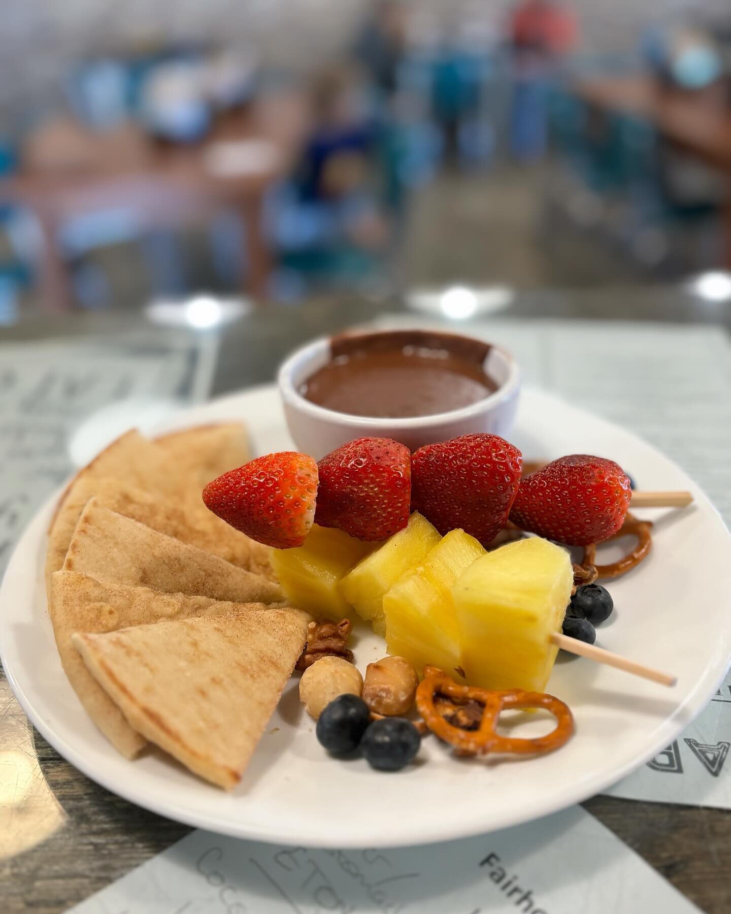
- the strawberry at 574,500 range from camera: 41.7 cm
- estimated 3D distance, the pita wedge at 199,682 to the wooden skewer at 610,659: 13.1 cm
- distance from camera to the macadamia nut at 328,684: 37.7 cm
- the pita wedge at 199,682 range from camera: 36.4 cm
